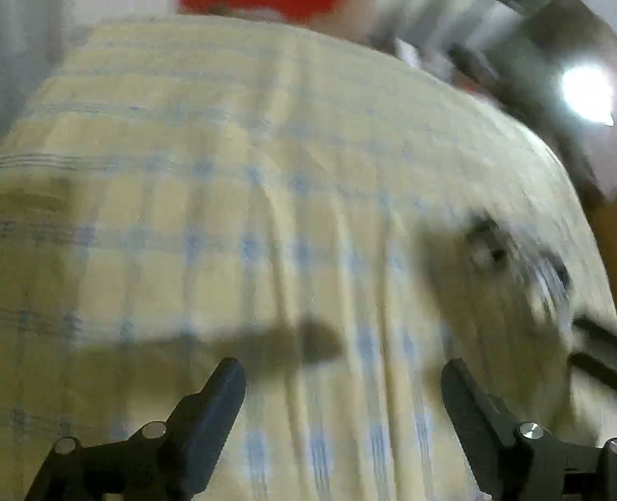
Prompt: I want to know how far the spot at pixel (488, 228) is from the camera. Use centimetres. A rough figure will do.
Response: 23

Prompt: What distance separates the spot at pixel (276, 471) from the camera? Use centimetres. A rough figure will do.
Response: 12

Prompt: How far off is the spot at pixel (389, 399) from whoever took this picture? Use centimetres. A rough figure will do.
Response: 15

